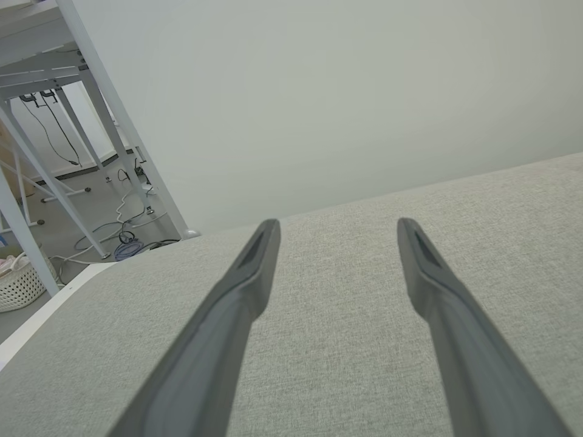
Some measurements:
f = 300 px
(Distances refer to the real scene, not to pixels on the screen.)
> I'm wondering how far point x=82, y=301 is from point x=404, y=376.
394 mm
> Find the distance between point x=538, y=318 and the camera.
181 mm
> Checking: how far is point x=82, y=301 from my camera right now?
395 mm
